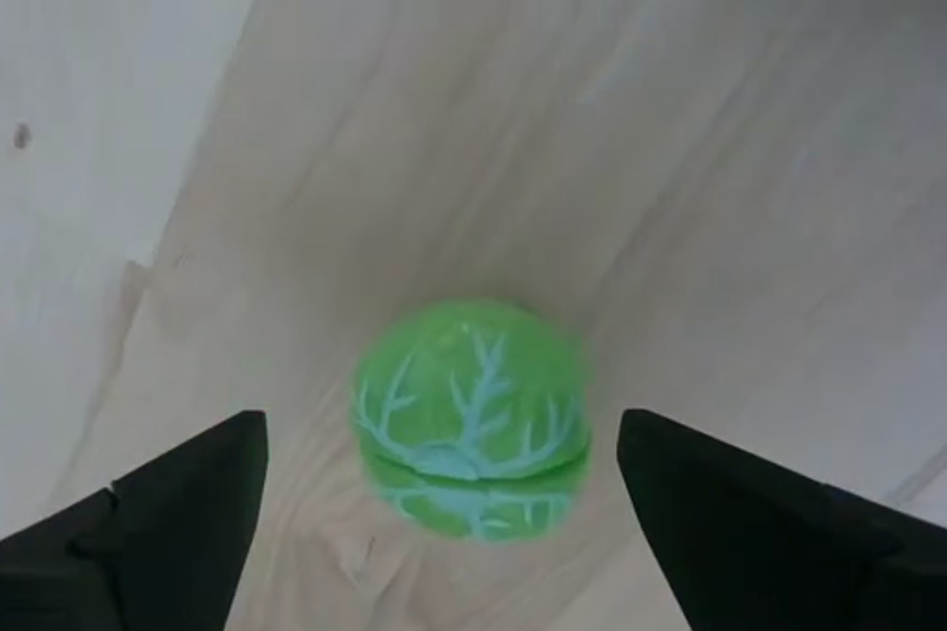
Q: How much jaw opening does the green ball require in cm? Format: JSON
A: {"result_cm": 4.4}
